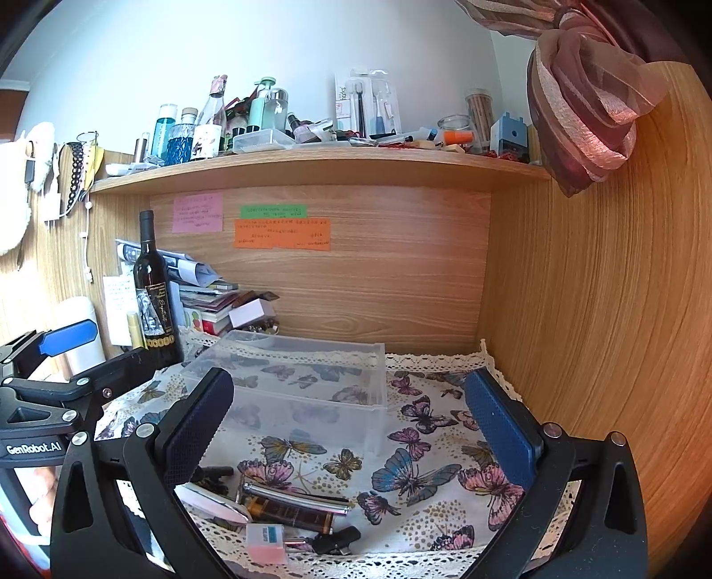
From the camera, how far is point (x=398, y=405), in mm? Approx. 372 millimeters
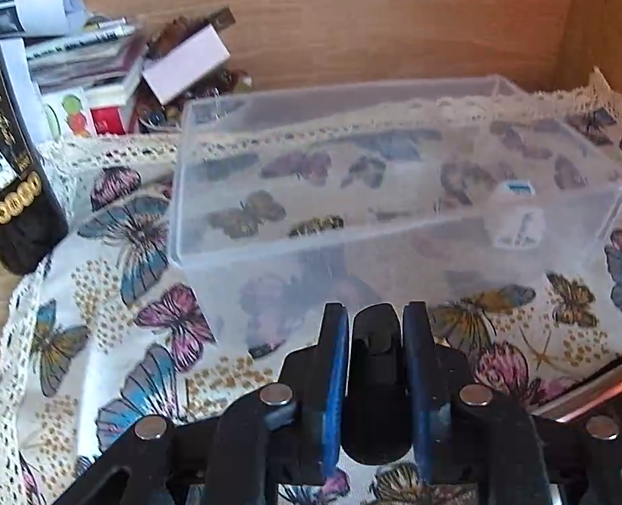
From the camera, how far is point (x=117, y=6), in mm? Approx. 312 millimeters
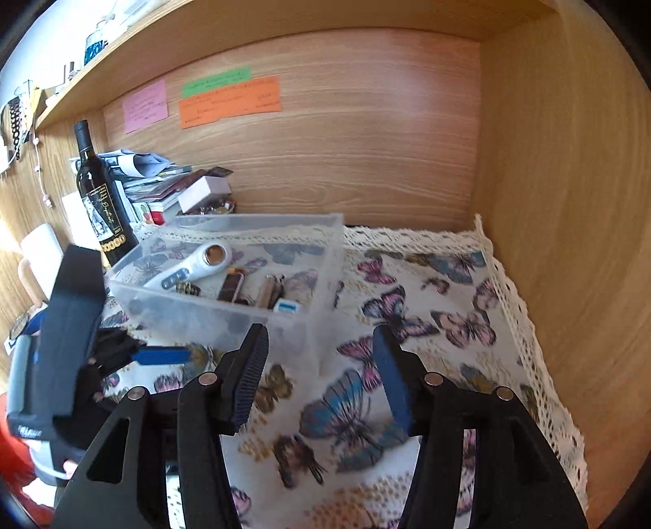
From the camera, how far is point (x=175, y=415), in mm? Approx. 60 millimeters
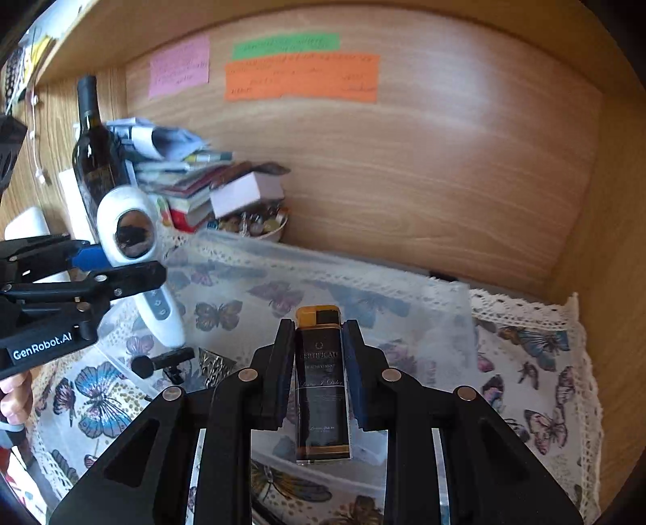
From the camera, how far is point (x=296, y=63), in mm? Approx. 224 millimeters
